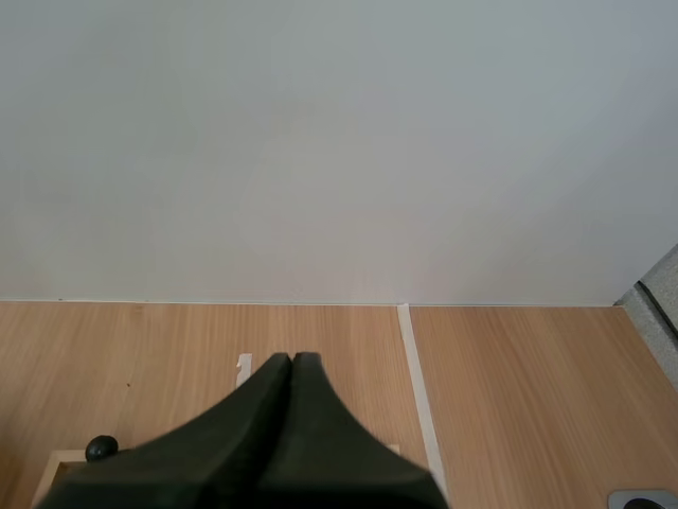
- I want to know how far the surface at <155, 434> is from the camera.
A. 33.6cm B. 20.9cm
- A
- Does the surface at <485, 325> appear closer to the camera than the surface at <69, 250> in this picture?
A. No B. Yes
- A
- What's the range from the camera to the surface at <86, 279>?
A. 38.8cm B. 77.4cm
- A
